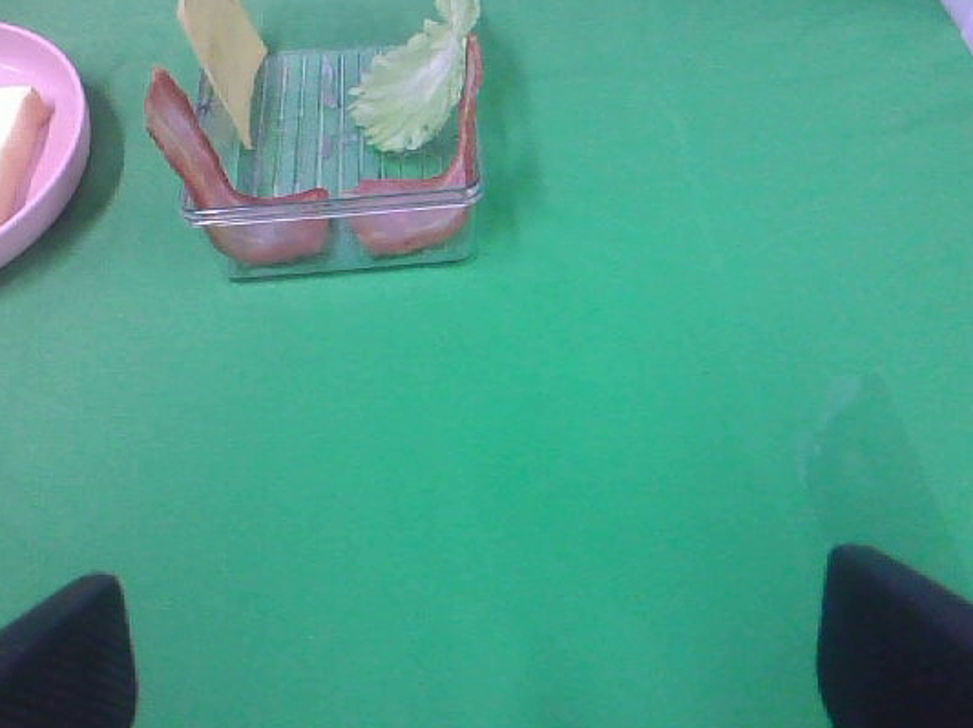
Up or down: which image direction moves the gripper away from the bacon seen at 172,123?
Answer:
down
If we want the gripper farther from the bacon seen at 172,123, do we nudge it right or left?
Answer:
right
